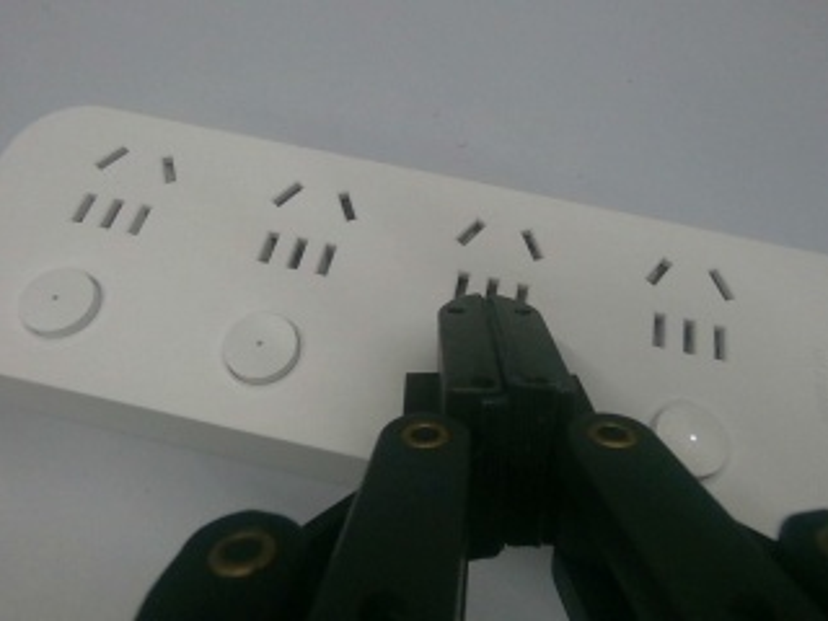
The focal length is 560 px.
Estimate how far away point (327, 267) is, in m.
0.121
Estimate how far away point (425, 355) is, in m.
0.108
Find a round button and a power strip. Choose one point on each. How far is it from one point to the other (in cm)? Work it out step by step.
Round button: pixel (60, 296), depth ~ 11.0 cm
Power strip: pixel (187, 278), depth ~ 11.5 cm
Offset across the image ~ 2.4 cm
Depth offset = 11.5 - 11.0 = 0.5 cm
Total distance = sqrt(offset across the image**2 + depth offset**2) = sqrt(2.4**2 + 0.5**2) = 2.5 cm
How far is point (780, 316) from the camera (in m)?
0.118
